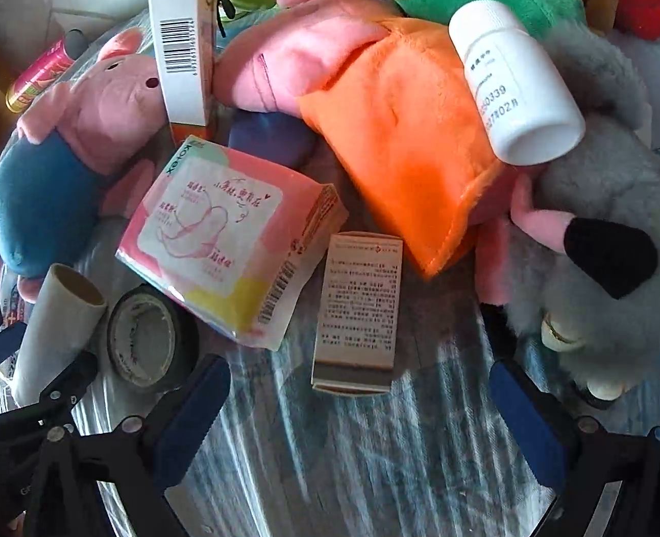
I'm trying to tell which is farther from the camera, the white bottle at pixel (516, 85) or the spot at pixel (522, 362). The spot at pixel (522, 362).
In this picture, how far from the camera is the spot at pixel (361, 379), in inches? Roughly 4.2 inches.
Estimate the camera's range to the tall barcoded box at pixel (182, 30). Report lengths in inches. Roughly 3.6 inches.
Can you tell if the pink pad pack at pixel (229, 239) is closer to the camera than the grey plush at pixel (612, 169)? Nope.
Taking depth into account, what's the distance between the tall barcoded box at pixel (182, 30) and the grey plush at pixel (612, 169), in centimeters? Roughly 16.8 centimeters.
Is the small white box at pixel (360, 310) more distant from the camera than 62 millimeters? Yep.
